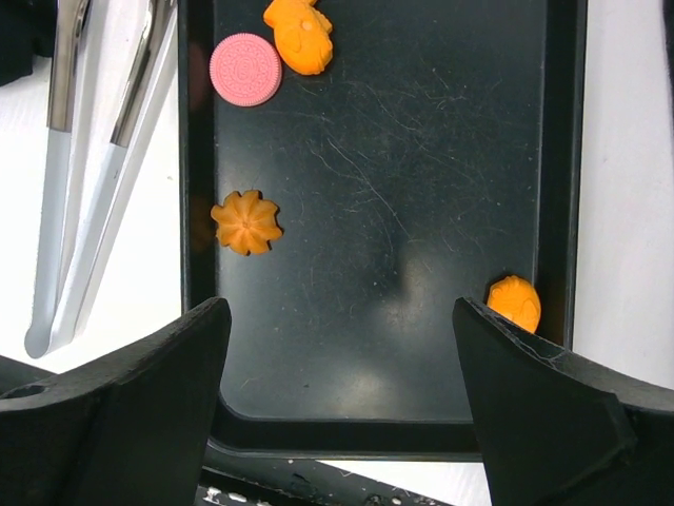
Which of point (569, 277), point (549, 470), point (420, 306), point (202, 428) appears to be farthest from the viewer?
point (420, 306)

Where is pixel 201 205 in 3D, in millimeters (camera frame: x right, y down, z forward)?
(-85, -30, 288)

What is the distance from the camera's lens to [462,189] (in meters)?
0.294

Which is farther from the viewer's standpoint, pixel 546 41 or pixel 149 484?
pixel 546 41

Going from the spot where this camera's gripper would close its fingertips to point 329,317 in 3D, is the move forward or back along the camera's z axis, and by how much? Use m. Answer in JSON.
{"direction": "forward", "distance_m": 0.153}

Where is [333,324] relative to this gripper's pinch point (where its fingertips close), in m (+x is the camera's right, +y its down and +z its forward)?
(-0.003, 0.030, 0.153)

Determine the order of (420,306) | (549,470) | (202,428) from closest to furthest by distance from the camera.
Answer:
(549,470)
(202,428)
(420,306)

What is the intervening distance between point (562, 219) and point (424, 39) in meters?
0.142

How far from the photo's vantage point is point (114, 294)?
307 mm

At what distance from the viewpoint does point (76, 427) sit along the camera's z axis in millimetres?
66

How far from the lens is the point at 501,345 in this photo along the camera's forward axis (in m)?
0.102

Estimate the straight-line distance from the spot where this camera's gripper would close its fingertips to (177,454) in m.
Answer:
0.066

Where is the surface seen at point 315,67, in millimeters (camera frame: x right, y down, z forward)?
(-13, -113, 279)

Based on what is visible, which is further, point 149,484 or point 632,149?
point 632,149

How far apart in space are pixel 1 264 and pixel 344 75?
0.855ft

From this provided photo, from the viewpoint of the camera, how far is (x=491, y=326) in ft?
0.369

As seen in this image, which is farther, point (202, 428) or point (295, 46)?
point (295, 46)

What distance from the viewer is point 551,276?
28.4 centimetres

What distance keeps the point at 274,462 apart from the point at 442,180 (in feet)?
0.754

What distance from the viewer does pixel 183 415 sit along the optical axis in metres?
0.107

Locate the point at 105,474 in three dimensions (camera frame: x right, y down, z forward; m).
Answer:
(-0.037, 0.036, 0.074)

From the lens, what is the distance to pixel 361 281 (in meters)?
0.300

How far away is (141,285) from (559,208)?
27.4cm

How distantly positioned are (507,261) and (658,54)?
163mm

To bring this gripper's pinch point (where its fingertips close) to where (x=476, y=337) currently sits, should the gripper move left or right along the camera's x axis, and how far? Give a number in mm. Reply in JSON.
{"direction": "right", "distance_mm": 37}

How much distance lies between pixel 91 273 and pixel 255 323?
115 mm

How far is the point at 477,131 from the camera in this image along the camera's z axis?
291 mm
